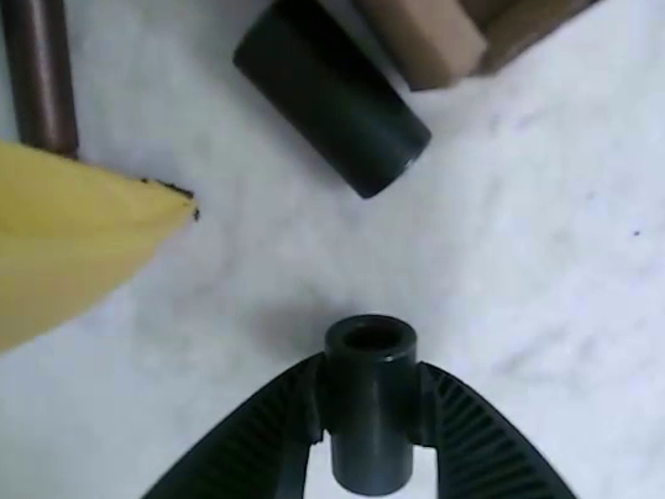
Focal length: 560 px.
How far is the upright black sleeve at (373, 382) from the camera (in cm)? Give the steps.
Physical span ≈ 3.7 cm
Edge pixels: (371, 315), (377, 495)
Span in pixels = √((377 − 371)² + (495 − 315)²) = 180 px
Depth = focal length × physical span / span in pixels = 560 × 3.7 / 180 = 11.5 cm
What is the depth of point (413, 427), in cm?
11.3
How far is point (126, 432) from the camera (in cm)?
12.9
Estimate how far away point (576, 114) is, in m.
0.114
